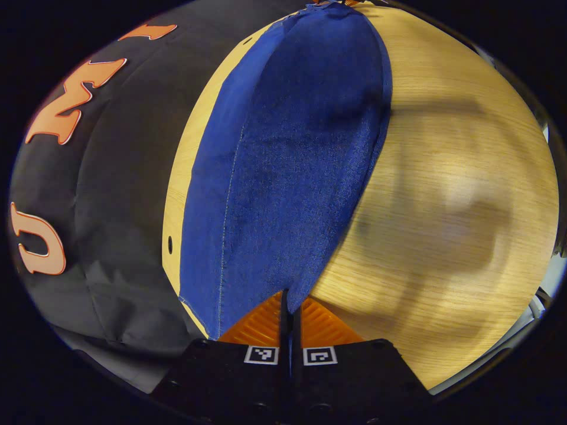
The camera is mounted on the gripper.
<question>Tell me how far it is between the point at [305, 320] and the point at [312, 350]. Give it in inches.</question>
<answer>That's roughly 1.4 inches.</answer>
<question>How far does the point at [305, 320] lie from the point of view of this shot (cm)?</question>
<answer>9.6 centimetres, roughly.</answer>
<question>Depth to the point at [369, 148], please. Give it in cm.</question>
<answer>That's 10.8 centimetres.</answer>
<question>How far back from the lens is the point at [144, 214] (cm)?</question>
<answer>That's 55.8 centimetres.</answer>
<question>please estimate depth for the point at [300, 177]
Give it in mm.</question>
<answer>Roughly 146 millimetres from the viewpoint.</answer>
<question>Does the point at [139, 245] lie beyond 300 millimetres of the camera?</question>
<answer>yes</answer>
